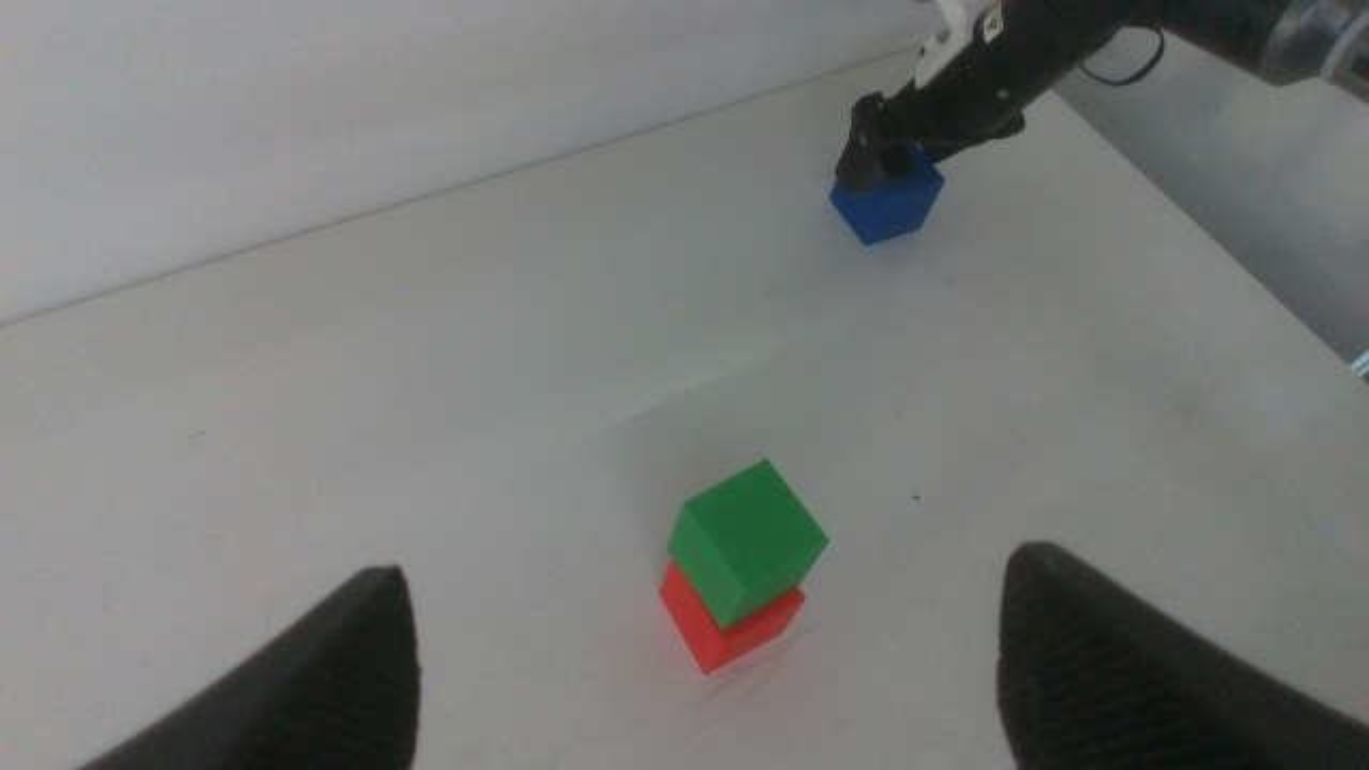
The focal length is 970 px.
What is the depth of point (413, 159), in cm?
61.3
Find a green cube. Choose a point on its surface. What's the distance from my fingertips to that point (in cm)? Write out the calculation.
Where the fingertips would meet: pixel (725, 622), depth ≈ 11.9 cm
Green cube: pixel (749, 542), depth ≈ 42.2 cm
Forward = object depth - fingertip depth = 42.2 - 11.9 = 30.3 cm
Right of the fingertips ≈ 2.0 cm
Down from the fingertips ≈ 3.8 cm
Total distance = √(forward² + right² + down²) = √(30.3² + 2.0² + 3.8²) = 30.6 cm
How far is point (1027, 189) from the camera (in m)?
0.773
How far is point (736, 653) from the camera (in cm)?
50.3
